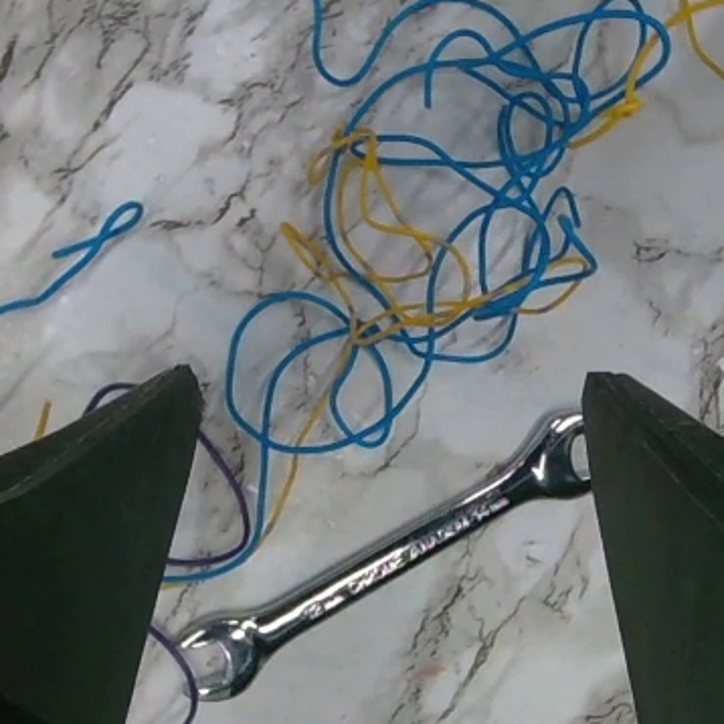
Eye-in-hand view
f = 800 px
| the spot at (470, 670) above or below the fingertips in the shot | below |
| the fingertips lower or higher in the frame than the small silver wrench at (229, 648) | higher |
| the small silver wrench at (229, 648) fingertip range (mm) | 129 |
